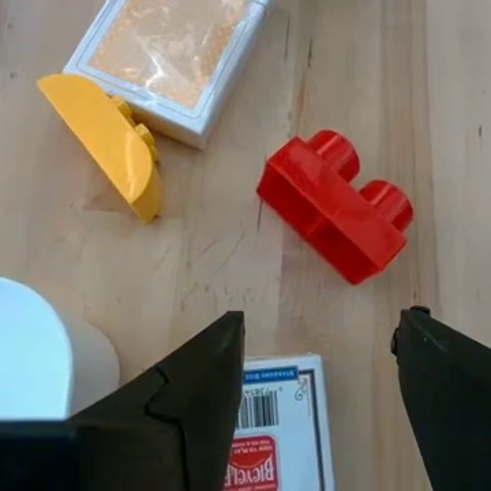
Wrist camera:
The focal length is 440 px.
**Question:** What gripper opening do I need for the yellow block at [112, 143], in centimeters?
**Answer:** 2.2 centimeters

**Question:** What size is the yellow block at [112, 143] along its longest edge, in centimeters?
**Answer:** 6.1 centimeters

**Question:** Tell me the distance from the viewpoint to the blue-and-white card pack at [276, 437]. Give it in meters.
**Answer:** 0.169 meters

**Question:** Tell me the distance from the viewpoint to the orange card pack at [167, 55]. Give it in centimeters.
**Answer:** 19.5 centimeters

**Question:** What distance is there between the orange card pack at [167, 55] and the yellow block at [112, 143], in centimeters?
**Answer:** 5.3 centimeters

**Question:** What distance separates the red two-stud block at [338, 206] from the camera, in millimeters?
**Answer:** 176 millimeters

